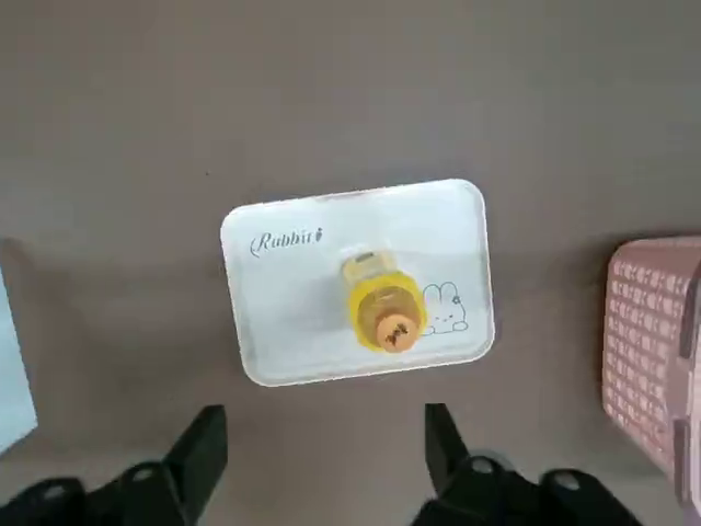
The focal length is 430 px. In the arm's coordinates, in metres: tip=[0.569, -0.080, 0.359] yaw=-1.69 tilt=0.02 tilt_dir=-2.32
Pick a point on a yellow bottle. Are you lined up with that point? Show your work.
Yellow bottle: at (386, 300)
Going straight down, the gripper lands at: (340, 273)
Offset right in the picture ≈ 0.036 m
Offset up in the picture ≈ 0.007 m, after correcting for the viewing angle (in raw pixels, the point is below the landing spot)
Picture right, in the arm's axes = (cos(yaw), sin(yaw)) = (cos(-1.69), sin(-1.69)) = (-0.119, -0.993)
Picture up, in the arm's axes = (-sin(yaw), cos(yaw)) = (0.993, -0.119)
Move = offset right × picture right + offset up × picture up = 0.036 × (-0.119, -0.993) + 0.007 × (0.993, -0.119) = (0.003, -0.037) m
New position = tip + move = (0.569, -0.080) + (0.003, -0.037) = (0.572, -0.117) m
Length of the move = √(0.003² + (-0.037)²) = 0.037 m
Lined up (within 0.02 m)? 0.037 ≥ 0.02, so no
